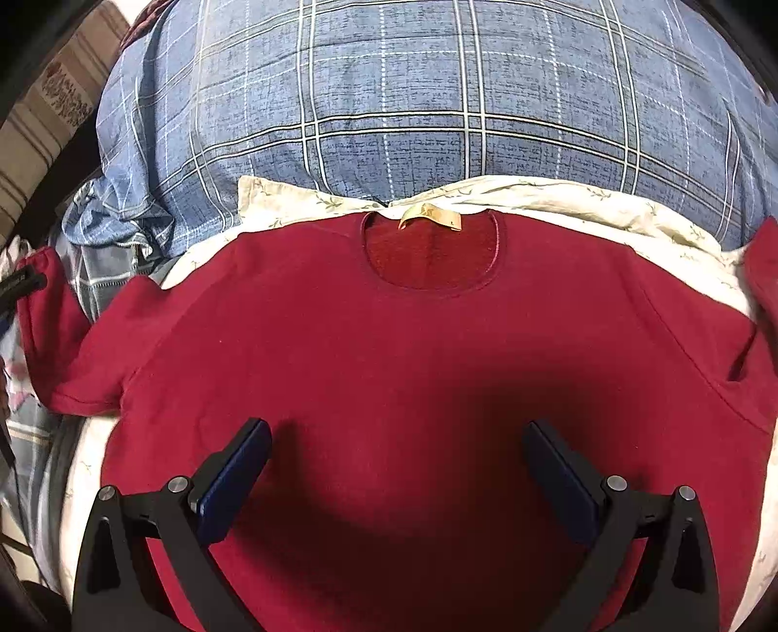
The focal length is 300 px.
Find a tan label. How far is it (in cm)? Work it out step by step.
Position in the image: (431, 216)
Edges: (401, 215), (461, 217)
Size in pixels = sqrt((461 - 401)^2 + (217 - 215)^2) = 60 px
Real size ≈ 4.4 cm
Distance from the camera = focal length * real size / size in pixels = 300 * 4.4 / 60 = 22.0 cm
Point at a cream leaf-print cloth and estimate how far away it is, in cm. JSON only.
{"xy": [559, 199], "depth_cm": 21.0}
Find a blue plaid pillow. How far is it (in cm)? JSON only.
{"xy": [414, 96], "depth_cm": 19.9}
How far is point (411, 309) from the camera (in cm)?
15.5
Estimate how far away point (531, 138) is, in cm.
19.7
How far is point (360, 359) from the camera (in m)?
0.137
